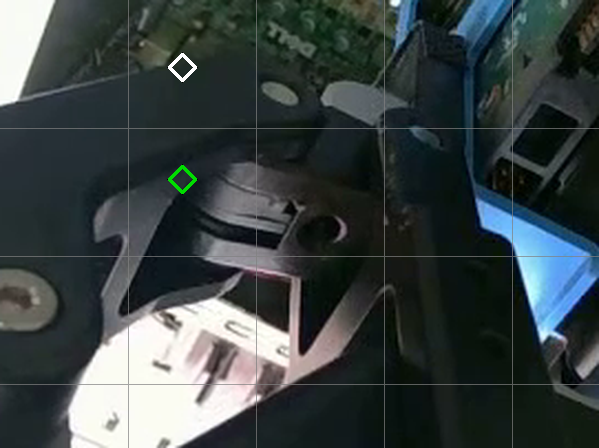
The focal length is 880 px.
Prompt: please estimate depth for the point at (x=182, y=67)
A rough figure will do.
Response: About 0.11 m

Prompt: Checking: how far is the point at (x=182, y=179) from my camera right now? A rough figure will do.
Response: About 0.10 m

